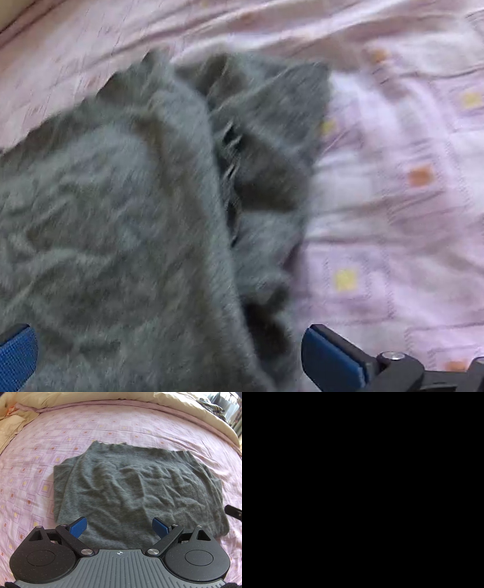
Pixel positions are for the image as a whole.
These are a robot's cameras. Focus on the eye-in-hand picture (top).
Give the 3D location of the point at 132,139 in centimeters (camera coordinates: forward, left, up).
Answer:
(28.6, 7.3, 3.9)

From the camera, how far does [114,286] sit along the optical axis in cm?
22.4

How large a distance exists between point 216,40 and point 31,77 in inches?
11.50

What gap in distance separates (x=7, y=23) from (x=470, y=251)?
748 mm

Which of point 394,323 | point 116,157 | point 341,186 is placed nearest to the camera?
point 394,323

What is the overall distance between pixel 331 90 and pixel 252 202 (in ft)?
0.271

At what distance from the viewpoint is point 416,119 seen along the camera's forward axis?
0.664ft

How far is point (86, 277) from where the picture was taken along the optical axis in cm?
23.7

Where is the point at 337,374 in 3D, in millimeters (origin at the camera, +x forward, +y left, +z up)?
(105, -26, -45)

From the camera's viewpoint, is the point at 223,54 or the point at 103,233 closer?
the point at 103,233

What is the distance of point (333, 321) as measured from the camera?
17.2 cm

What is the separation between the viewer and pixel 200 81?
28.9 cm

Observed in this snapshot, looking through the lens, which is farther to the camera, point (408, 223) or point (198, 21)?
point (198, 21)

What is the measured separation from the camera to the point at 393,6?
243mm

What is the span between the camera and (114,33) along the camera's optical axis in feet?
1.353

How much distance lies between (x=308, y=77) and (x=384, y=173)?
72 millimetres

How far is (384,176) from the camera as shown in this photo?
0.640ft

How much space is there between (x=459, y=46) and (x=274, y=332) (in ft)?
0.593

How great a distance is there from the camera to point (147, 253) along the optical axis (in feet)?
0.737

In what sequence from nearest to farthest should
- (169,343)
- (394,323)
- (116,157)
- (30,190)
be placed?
1. (394,323)
2. (169,343)
3. (116,157)
4. (30,190)

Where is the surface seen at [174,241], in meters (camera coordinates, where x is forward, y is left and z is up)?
(0.216, 0.034, -0.023)

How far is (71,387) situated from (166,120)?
0.161 meters

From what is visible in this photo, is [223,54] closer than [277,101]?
No
